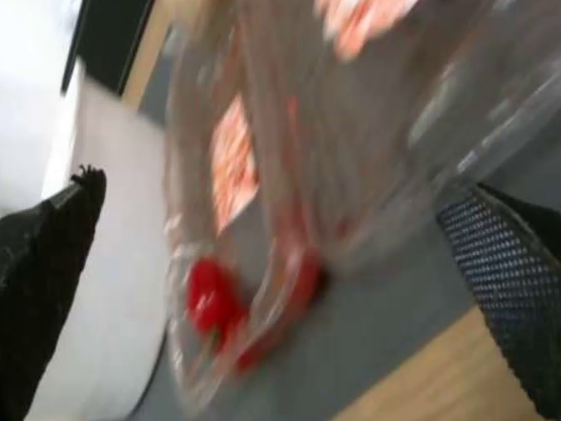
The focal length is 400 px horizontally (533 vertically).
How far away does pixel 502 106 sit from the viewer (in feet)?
0.40

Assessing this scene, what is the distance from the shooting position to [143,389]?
305mm

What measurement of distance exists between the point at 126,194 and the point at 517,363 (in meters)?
0.24

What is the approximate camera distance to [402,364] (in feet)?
0.44

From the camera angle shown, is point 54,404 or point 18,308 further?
point 54,404

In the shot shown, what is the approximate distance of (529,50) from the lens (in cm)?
11.8

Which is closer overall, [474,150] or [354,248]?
[474,150]

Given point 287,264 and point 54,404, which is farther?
point 54,404

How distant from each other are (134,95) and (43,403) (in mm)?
385

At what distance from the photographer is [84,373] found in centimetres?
27.1

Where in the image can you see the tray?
[307,158]

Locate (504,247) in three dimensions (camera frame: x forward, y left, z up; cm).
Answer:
(9.9, -5.1, -0.6)

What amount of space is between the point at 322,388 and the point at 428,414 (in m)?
0.04

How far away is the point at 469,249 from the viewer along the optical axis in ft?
0.37

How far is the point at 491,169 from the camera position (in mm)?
121

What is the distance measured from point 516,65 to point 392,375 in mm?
79

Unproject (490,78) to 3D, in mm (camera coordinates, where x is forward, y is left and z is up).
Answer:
(126, -63, 30)

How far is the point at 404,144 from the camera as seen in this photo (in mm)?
147
